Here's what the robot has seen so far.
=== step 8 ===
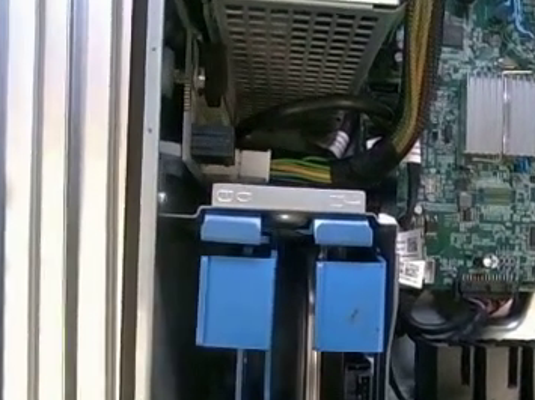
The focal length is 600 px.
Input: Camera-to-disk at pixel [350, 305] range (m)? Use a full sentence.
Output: From where the picture was taken, the disk at pixel [350, 305] is about 0.171 metres away.
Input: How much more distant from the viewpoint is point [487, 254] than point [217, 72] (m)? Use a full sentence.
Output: The additional distance from the camera to point [487, 254], beyond point [217, 72], is 0.098 metres.
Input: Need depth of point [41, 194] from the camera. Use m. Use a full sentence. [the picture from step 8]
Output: The distance between the lens and point [41, 194] is 0.339 metres.
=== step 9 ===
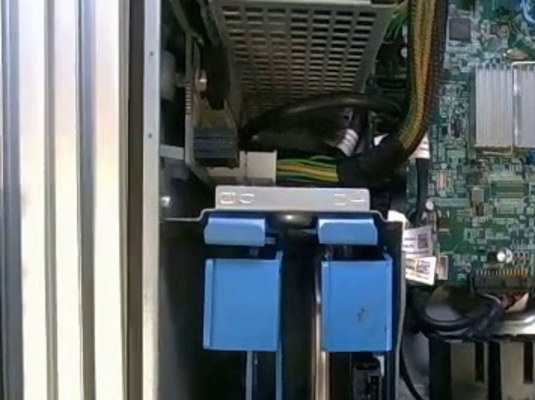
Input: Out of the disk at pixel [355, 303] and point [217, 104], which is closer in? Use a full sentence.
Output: Of the disk at pixel [355, 303] and point [217, 104], the lower depth value goes to the disk at pixel [355, 303].
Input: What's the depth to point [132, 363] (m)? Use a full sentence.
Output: The scene depth at point [132, 363] is 0.158 metres.
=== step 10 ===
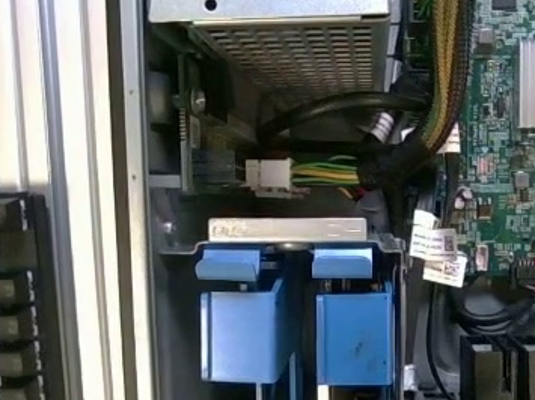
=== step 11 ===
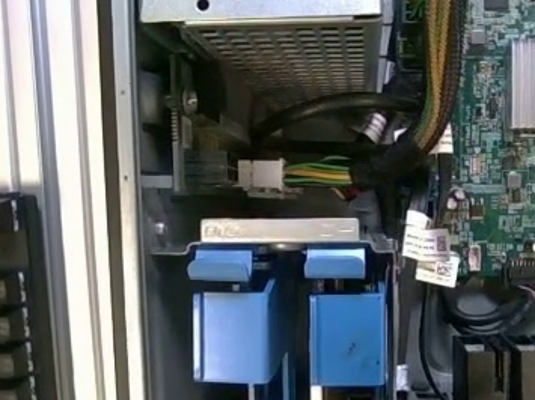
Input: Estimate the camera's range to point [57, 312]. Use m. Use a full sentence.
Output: Looking through the camera, point [57, 312] is about 0.351 metres away.
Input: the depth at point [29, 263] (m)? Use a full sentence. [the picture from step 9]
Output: The camera sees point [29, 263] at a depth of 0.339 metres.
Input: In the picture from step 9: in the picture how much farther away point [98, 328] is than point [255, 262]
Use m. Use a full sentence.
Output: Depth-wise, point [98, 328] exceeds point [255, 262] by 0.162 metres.
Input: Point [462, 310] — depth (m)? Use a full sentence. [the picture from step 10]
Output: The distance from the camera to point [462, 310] is 0.288 metres.
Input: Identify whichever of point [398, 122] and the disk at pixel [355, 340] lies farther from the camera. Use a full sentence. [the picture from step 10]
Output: Checking point [398, 122] against the disk at pixel [355, 340], the farther from the camera turns out to be point [398, 122].
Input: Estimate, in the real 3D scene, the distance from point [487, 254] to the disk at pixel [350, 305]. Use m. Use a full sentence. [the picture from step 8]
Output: The distance from point [487, 254] to the disk at pixel [350, 305] is 0.165 metres.
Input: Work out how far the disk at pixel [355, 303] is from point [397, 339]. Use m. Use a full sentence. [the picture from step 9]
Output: The straight-line distance between the disk at pixel [355, 303] and point [397, 339] is 0.018 metres.
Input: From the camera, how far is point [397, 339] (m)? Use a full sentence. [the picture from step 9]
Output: The camera is separated from point [397, 339] by 0.172 metres.
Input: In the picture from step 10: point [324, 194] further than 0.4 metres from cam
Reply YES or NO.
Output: NO
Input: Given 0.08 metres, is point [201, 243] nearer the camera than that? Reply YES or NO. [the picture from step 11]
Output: NO
